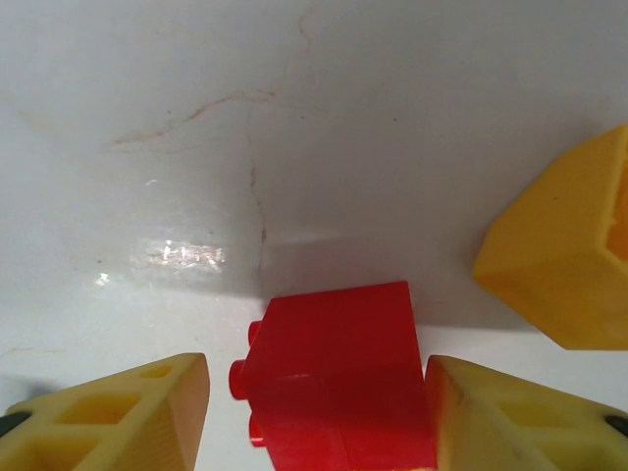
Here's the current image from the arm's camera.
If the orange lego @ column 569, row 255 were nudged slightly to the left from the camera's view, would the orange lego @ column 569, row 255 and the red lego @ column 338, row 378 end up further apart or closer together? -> Closer together
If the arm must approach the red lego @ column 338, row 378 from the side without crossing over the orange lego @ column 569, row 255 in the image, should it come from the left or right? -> Left
